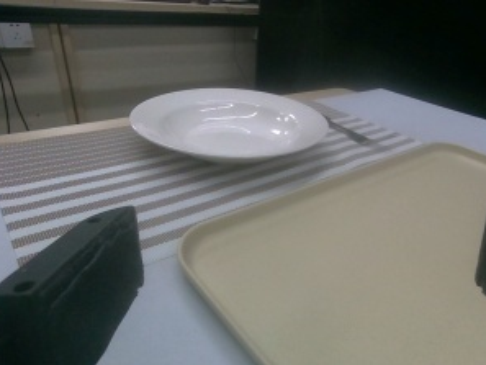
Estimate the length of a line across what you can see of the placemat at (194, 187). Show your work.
Physical size ≈ 31.8 cm
Edge pixels: (2, 211), (353, 168)
Size in the image = √((353 - 2)² + (211 - 168)²) = 354 px
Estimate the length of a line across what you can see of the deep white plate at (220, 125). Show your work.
Physical size ≈ 20.6 cm
Edge pixels: (131, 125), (326, 125)
Size in the image = 326 - 131 = 195 px
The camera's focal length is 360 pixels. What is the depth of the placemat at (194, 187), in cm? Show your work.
Distance = focal length × physical size / size in the image = 360 × 31.8 / 354 = 32.3 cm
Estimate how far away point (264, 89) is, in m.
1.702
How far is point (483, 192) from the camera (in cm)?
35.8
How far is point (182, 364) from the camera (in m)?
0.176
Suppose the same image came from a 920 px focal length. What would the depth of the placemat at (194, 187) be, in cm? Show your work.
Distance = focal length × physical size / size in the image = 920 × 31.8 / 354 = 82.6 cm
